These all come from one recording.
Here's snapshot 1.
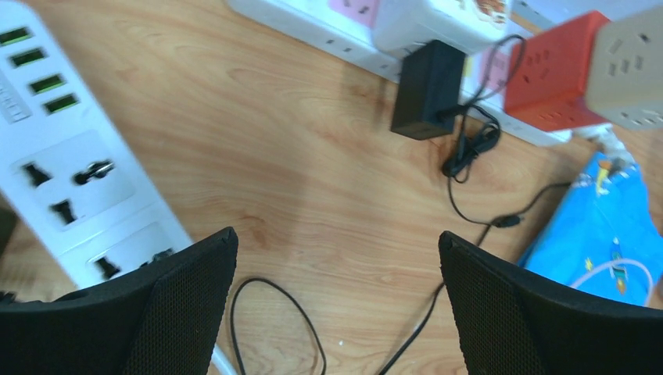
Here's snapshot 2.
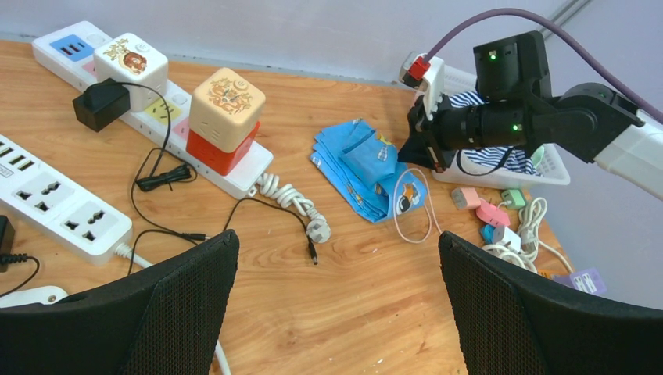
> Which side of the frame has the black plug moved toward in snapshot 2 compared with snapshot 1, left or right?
left
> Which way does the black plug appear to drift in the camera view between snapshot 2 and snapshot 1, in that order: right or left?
right
